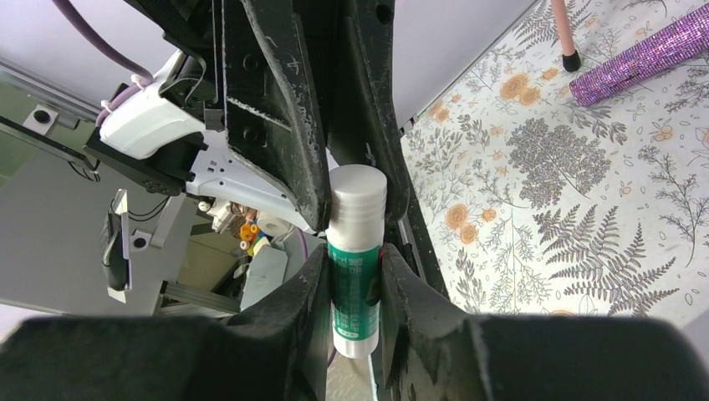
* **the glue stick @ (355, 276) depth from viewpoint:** 122 mm.
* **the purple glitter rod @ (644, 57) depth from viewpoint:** 381 mm.
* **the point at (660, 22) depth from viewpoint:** 416 mm.
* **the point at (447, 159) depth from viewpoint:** 610 mm.
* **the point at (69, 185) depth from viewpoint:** 2164 mm.
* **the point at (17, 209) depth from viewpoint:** 1962 mm.
